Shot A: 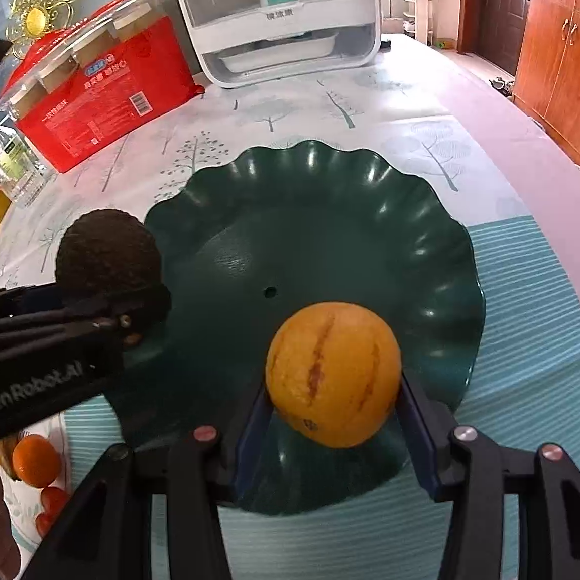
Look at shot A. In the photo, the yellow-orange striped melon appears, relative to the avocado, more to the right.
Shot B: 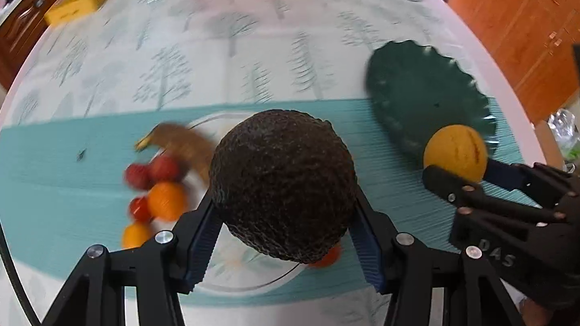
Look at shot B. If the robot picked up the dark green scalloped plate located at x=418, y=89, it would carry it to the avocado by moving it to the left in the frame.
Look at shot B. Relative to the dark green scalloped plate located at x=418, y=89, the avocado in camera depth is closer.
